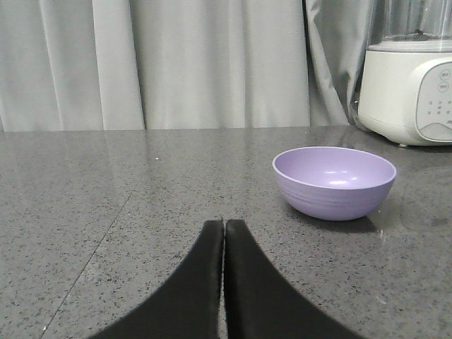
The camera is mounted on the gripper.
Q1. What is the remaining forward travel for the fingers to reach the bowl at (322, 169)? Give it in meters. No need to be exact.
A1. 0.32 m.

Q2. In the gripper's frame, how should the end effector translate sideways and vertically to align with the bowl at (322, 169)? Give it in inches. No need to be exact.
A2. 5 in right / 4 in down.

